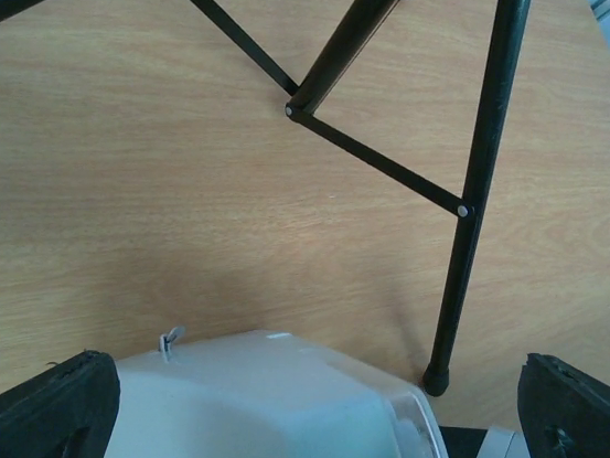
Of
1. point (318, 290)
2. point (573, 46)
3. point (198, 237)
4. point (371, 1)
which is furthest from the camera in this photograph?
point (573, 46)

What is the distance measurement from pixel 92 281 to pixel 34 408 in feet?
0.679

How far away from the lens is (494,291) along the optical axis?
1.250ft

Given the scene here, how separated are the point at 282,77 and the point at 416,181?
0.422 ft

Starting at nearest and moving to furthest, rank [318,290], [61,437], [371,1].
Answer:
[61,437] < [371,1] < [318,290]

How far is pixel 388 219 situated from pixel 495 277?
0.119m

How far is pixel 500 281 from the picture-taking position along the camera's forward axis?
0.387m

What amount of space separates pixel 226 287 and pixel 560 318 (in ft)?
1.050

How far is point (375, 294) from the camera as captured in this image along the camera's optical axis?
0.333m

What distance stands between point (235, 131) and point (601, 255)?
41.0cm

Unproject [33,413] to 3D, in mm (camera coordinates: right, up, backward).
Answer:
(-43, -30, -70)

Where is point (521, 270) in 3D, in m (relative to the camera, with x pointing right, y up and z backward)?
(0.205, -0.040, -0.403)

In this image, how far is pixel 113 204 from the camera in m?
0.278

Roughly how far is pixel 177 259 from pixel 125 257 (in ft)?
0.102

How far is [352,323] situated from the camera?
1.041ft

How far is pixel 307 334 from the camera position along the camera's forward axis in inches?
11.86

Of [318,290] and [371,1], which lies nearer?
[371,1]

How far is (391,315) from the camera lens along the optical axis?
33.3cm

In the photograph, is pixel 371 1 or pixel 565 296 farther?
pixel 565 296

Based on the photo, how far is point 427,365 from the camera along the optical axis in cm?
33.1

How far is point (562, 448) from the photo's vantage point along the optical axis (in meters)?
0.079

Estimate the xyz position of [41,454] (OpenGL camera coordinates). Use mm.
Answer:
(-44, -37, -72)

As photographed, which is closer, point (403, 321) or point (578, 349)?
point (403, 321)
